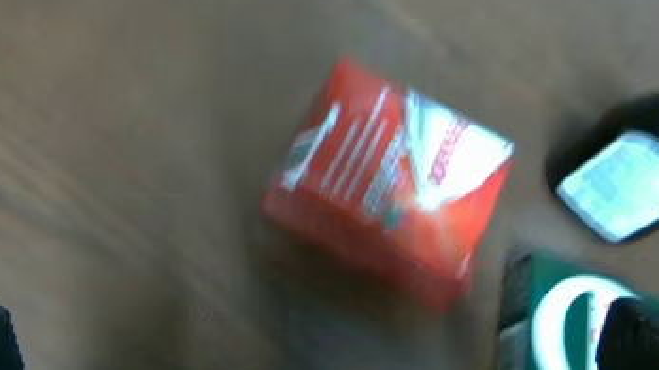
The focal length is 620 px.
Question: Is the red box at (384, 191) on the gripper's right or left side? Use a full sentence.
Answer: From the hand's current position, the red box at (384, 191) is to the right.

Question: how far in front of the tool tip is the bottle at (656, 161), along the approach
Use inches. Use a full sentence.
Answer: In the gripper's forward direction, the gap from the tips to the bottle at (656, 161) measures 5.3 inches.

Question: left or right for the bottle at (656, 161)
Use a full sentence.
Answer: In the photo, the bottle at (656, 161) is found to the right of the gripper.

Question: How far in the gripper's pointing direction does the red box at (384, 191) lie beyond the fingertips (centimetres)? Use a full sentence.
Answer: Projected onto the approach axis, the distance from the fingertips to the red box at (384, 191) comes to 12.6 centimetres.

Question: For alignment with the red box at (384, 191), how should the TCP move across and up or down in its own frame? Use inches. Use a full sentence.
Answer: To center the red box at (384, 191) on the tool axis, the gripper moves 1.4 inches to the right and 2.2 inches down.

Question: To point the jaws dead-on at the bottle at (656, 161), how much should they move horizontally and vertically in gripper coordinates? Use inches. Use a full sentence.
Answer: The in-plane displacement from the gripper axis to the bottle at (656, 161) amounts to 5.6 inches to the right and 1.9 inches down.

